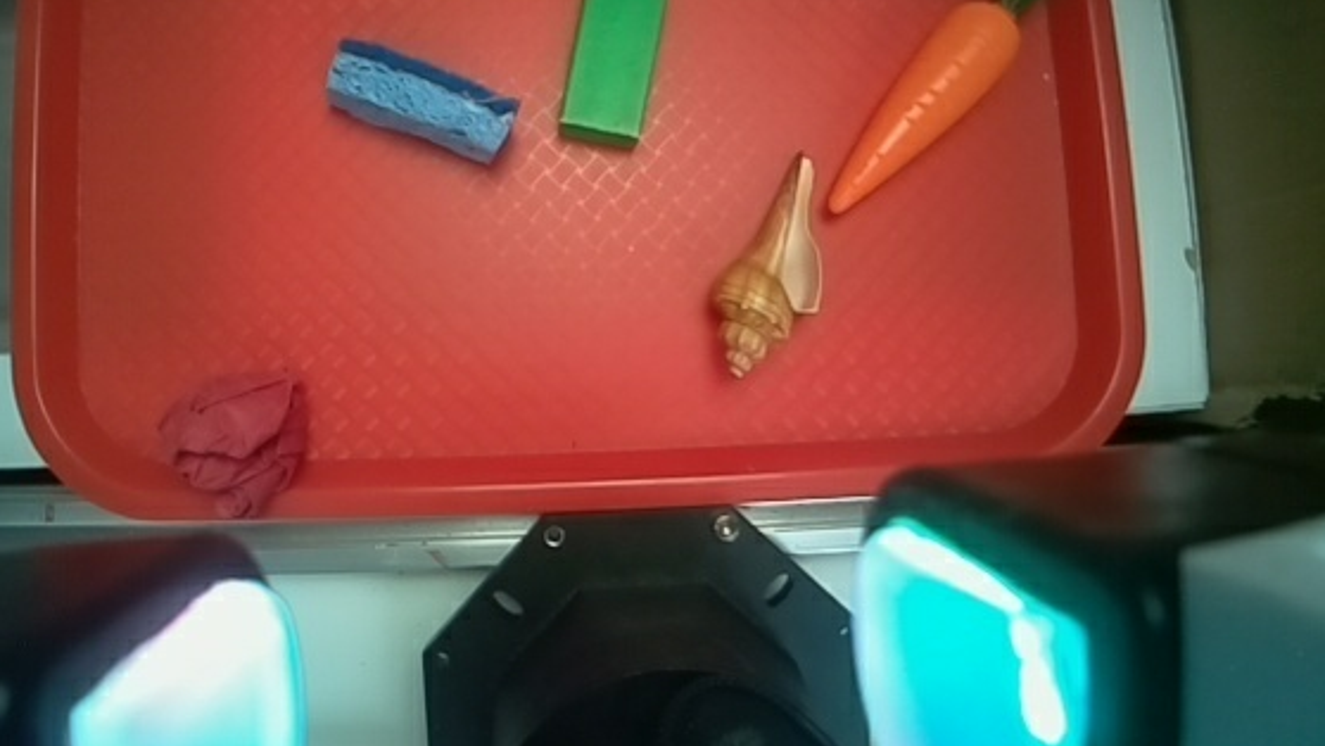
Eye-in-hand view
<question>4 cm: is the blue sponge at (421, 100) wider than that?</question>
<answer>No</answer>
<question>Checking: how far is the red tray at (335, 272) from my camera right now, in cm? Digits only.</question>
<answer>29.4</answer>
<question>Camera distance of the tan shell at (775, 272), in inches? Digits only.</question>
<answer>10.8</answer>
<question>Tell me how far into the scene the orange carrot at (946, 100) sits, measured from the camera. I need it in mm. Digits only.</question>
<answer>285</answer>
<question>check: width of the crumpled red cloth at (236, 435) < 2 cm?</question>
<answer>No</answer>
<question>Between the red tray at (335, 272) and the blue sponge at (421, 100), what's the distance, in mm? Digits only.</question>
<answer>71</answer>
